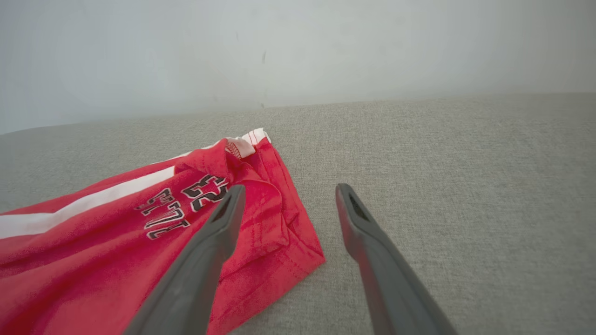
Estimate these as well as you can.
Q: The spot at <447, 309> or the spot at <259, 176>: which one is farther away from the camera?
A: The spot at <259, 176>
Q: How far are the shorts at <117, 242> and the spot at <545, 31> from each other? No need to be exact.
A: Around 20 in
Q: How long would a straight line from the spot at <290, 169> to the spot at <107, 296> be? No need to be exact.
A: Around 5 in
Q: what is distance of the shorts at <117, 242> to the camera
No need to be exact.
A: Around 5 in
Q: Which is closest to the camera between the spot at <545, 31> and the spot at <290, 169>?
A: The spot at <290, 169>
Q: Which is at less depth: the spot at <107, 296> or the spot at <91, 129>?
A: The spot at <107, 296>
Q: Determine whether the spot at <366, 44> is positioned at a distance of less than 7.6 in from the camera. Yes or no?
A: No
